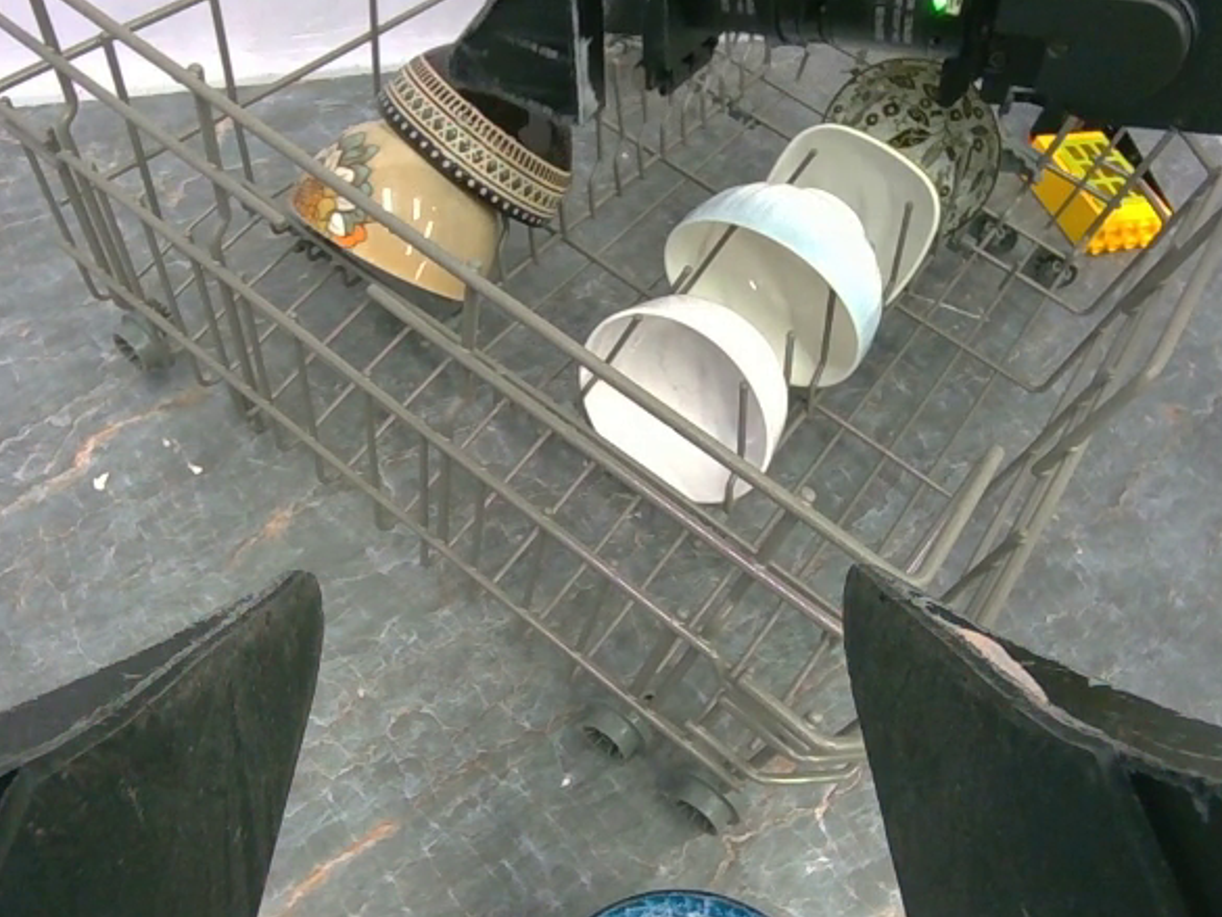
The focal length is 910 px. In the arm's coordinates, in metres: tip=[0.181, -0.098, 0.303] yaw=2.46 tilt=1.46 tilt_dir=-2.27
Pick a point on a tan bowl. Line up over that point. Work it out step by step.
Tan bowl: at (370, 159)
Going straight down, the gripper lands at: (501, 886)
Gap right in the image: about -0.083 m
Gap up in the image: about 0.307 m
Image right, in the arm's axes = (cos(yaw), sin(yaw)) = (cos(2.46), sin(2.46)) = (-0.777, 0.630)
Image up, in the arm's axes = (-sin(yaw), cos(yaw)) = (-0.630, -0.777)
Move = gap right * image right + gap up * image up = -0.083 * (-0.777, 0.630) + 0.307 * (-0.630, -0.777) = (-0.129, -0.291) m
New position = tip + move = (0.181, -0.098) + (-0.129, -0.291) = (0.052, -0.389) m
Distance to move = sqrt((-0.129)^2 + (-0.291)^2) = 0.318 m
Lined up already (within 0.02 m)? 0.318 >= 0.02, so no
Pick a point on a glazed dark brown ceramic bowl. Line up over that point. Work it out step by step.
Glazed dark brown ceramic bowl: at (494, 145)
Going straight down, the gripper lands at: (501, 886)
Gap right in the image: about -0.024 m
Gap up in the image: about 0.326 m
Image right, in the arm's axes = (cos(yaw), sin(yaw)) = (cos(2.46), sin(2.46)) = (-0.777, 0.630)
Image up, in the arm's axes = (-sin(yaw), cos(yaw)) = (-0.630, -0.777)
Move = gap right * image right + gap up * image up = -0.024 * (-0.777, 0.630) + 0.326 * (-0.630, -0.777) = (-0.187, -0.268) m
New position = tip + move = (0.181, -0.098) + (-0.187, -0.268) = (-0.006, -0.366) m
Distance to move = sqrt((-0.187)^2 + (-0.268)^2) = 0.327 m
Lined up already (within 0.02 m)? 0.327 >= 0.02, so no
